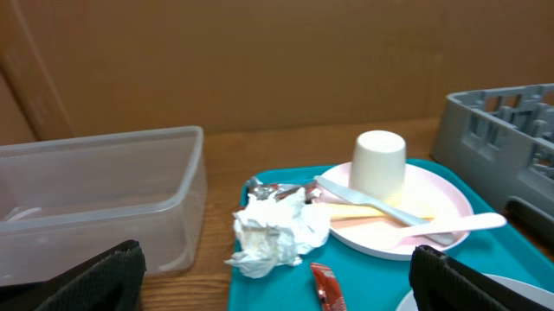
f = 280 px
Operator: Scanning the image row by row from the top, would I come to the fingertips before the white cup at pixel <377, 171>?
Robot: No.
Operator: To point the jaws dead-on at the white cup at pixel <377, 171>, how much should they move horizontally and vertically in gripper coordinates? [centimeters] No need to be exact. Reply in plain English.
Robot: The in-plane displacement from the gripper axis to the white cup at pixel <377, 171> amounts to 12 centimeters right and 9 centimeters down.
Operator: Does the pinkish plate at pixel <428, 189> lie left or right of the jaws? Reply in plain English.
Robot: To bring the tool in line with the pinkish plate at pixel <428, 189>, nudge it right.
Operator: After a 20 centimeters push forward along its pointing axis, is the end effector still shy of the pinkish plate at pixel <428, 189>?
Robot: yes
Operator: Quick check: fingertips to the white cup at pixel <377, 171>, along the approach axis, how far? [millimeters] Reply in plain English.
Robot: Along the gripper's pointing direction, the white cup at pixel <377, 171> lies ahead of the fingertips by 223 millimeters.
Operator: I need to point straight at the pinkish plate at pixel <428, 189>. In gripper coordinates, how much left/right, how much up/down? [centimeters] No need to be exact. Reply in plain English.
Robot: To line the gripper up with the pinkish plate at pixel <428, 189> in its own frame, it should move 20 centimeters right and 14 centimeters down.
